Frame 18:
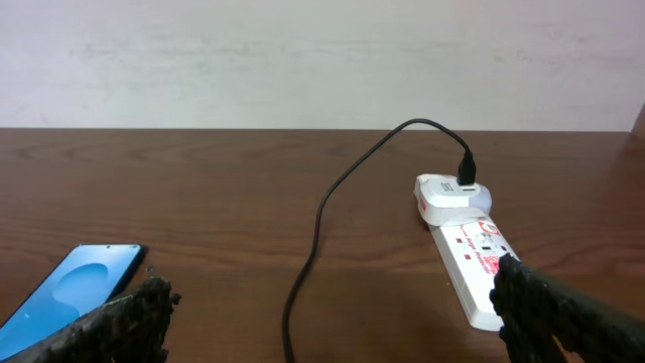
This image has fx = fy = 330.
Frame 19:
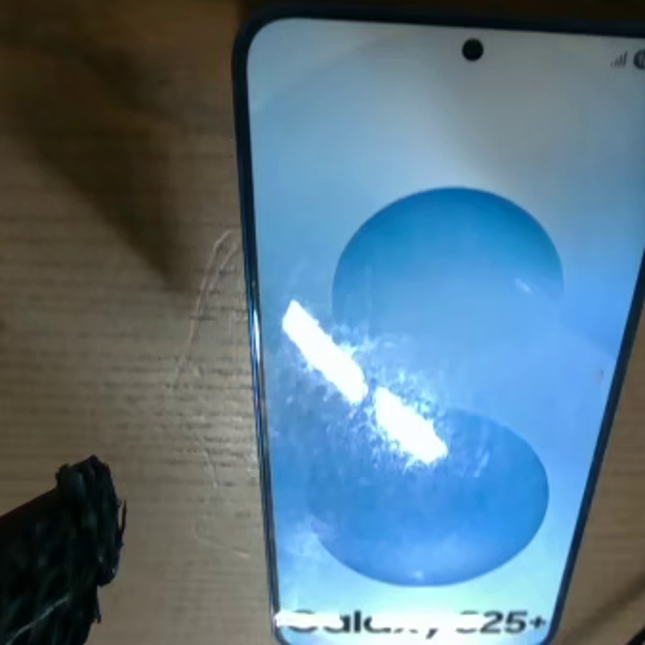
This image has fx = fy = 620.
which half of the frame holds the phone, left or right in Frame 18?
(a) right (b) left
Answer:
b
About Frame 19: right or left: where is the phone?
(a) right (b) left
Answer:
a
